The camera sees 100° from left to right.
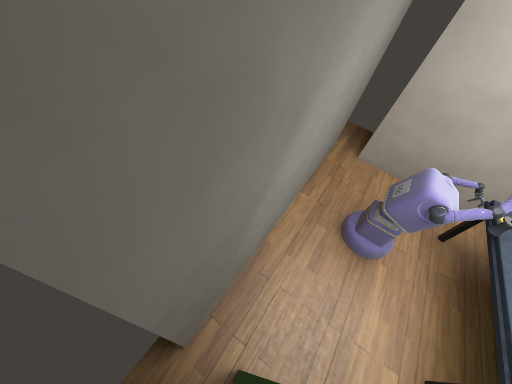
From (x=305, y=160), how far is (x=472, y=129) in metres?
2.27

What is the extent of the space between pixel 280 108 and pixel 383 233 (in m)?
1.99

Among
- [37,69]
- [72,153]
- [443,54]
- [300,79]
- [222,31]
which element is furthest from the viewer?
[443,54]

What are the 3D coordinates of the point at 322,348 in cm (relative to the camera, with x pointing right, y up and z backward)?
(56.6, -133.2, -182.4)

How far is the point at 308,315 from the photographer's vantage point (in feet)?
6.45

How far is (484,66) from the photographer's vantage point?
7.116ft

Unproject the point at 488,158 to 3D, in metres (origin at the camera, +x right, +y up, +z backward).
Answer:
(2.810, 0.405, -2.589)

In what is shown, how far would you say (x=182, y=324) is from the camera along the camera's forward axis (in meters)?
1.19

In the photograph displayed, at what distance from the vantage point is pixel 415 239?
2.67 meters

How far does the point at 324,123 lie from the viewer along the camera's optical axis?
1.66 meters

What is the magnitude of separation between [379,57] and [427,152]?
4.708ft

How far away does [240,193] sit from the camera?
846 millimetres

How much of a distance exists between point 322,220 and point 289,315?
3.820ft

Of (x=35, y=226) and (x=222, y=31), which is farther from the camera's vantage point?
(x=222, y=31)

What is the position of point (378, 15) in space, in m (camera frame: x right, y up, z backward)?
(0.716, 1.032, -1.252)

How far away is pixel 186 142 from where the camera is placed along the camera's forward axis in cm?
41.4

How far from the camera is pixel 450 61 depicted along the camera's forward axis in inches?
89.79

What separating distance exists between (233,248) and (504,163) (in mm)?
3391

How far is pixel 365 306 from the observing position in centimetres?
208.6

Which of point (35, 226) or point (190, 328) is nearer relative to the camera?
point (35, 226)

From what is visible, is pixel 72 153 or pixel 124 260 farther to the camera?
pixel 124 260

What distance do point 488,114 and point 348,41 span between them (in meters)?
2.53

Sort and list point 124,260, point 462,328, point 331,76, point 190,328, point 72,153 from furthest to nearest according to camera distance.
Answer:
point 462,328
point 190,328
point 331,76
point 124,260
point 72,153
